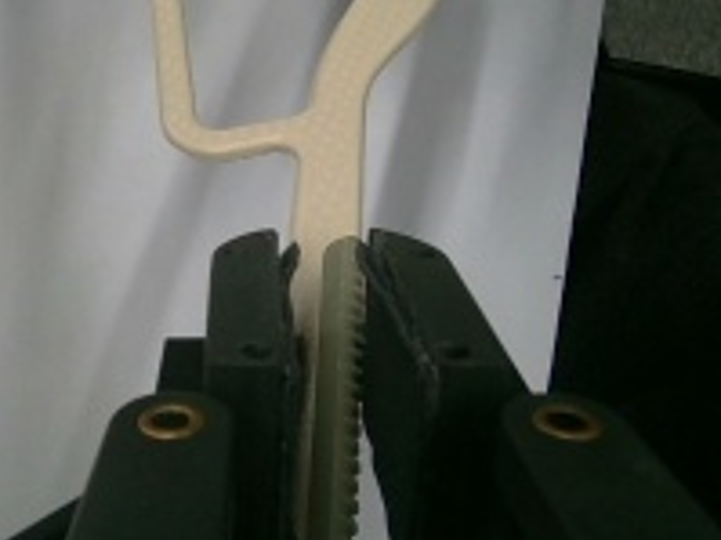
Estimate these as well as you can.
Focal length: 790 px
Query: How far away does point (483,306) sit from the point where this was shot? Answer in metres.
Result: The depth is 0.189 m.
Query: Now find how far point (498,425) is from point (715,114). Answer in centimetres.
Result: That's roughly 35.2 cm.
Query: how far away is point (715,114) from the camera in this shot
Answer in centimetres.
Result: The camera is 38.3 cm from point (715,114).
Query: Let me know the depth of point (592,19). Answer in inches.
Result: Roughly 9.0 in.
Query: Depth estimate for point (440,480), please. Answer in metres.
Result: Looks like 0.079 m.
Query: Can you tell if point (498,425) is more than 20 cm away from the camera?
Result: No.
